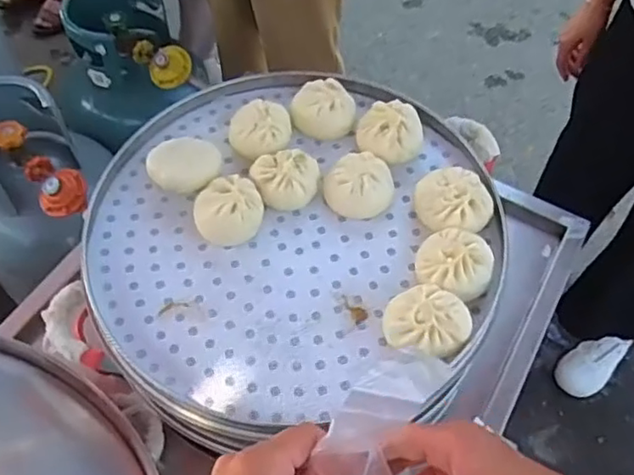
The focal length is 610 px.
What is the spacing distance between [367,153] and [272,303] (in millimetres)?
216

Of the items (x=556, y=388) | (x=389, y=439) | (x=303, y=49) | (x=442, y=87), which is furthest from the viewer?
(x=442, y=87)

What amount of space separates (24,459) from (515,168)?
151.2 centimetres

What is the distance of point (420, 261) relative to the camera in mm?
662

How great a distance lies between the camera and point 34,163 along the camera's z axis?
3.381 ft

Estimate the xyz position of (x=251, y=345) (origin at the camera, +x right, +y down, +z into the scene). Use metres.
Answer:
(-0.068, 0.113, 0.636)

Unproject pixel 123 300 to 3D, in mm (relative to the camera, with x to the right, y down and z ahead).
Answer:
(-208, 68, 659)

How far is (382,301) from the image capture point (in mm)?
661

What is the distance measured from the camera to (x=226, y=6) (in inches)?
50.83

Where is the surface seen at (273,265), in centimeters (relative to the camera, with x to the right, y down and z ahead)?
(-4.8, 3.1, 68.4)

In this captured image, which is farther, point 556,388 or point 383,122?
point 556,388

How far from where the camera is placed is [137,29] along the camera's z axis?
1.187 meters

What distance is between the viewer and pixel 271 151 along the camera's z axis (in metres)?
0.742

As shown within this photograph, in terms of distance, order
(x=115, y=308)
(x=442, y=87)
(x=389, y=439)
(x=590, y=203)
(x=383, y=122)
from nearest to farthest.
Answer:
(x=389, y=439)
(x=115, y=308)
(x=383, y=122)
(x=590, y=203)
(x=442, y=87)

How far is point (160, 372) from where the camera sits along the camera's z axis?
0.616 meters

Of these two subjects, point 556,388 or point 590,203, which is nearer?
point 590,203

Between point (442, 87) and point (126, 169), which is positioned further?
point (442, 87)

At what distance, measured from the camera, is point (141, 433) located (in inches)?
27.85

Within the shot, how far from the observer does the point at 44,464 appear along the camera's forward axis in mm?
638

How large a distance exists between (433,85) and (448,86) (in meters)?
0.050

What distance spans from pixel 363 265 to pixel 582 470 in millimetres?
1076

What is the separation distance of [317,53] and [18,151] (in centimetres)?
64.7

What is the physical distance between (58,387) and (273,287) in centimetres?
26.9
